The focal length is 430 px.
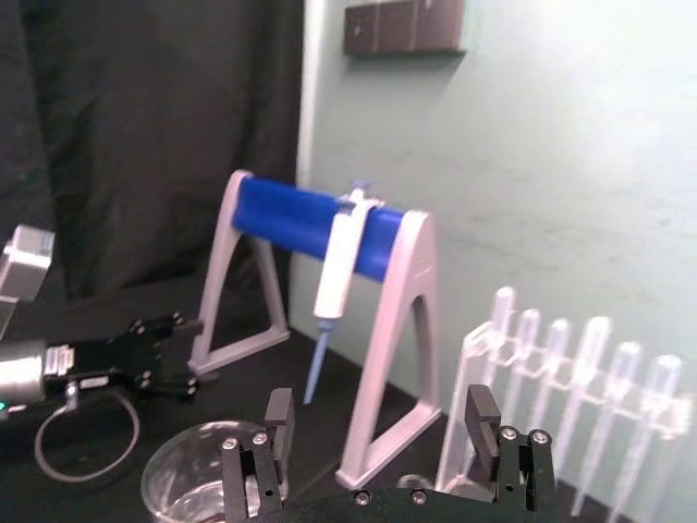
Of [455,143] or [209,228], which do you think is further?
[209,228]

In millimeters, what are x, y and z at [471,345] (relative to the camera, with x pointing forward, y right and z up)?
(360, 104, -70)

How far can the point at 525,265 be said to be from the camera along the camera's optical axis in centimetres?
74.5

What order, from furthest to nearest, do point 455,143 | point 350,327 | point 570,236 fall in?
1. point 350,327
2. point 455,143
3. point 570,236

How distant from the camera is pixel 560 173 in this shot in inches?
26.77

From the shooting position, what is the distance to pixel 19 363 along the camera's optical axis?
36.5 centimetres

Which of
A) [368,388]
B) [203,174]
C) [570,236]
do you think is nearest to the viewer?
[368,388]

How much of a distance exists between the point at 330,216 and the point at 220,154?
1.679 ft

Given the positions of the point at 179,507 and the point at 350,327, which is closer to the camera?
the point at 179,507

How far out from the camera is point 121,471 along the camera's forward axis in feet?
1.412

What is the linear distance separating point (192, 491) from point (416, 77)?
0.764 m

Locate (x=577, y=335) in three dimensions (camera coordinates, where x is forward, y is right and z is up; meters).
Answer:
(0.708, 0.382, -0.120)

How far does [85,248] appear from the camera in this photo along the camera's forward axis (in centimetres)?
77.1

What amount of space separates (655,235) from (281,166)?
0.723 metres

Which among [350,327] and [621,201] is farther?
[350,327]

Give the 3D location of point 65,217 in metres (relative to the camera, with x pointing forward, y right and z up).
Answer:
(0.734, -0.486, 0.078)

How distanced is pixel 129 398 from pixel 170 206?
1.410 ft

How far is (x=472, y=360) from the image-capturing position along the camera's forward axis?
1.200 feet

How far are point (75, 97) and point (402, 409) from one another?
701 mm

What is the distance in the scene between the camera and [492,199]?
0.763m

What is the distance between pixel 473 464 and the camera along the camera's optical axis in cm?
47.6

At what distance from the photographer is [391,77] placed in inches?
33.60

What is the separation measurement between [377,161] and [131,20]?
50.9cm
